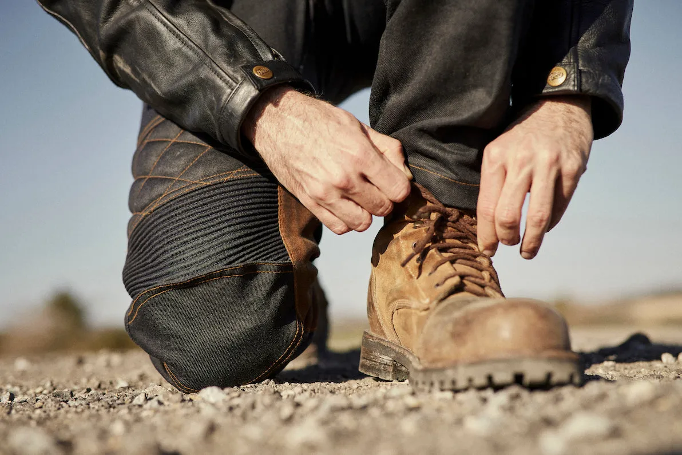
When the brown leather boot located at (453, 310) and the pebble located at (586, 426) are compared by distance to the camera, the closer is the pebble.
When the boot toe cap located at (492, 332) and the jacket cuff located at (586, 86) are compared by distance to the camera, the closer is the boot toe cap.
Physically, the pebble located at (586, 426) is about 32 millimeters in length.
